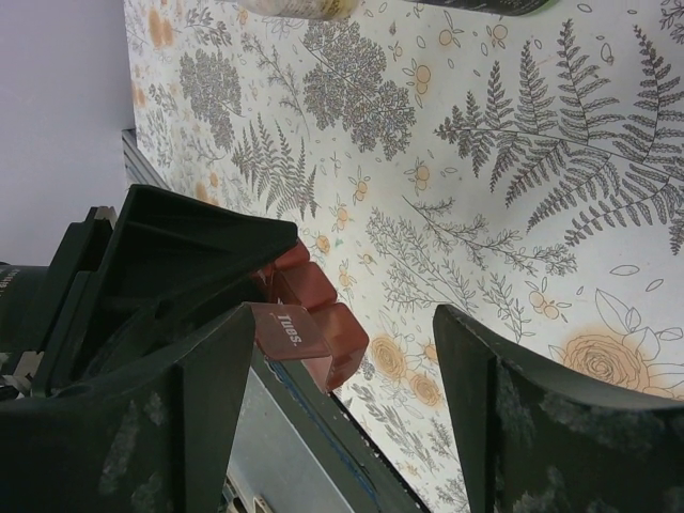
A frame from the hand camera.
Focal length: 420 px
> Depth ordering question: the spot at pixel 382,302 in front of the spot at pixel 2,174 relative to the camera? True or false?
True
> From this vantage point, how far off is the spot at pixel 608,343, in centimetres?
21.5 cm
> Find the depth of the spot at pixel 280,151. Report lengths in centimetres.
39.5 cm
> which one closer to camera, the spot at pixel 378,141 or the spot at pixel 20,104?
The spot at pixel 378,141
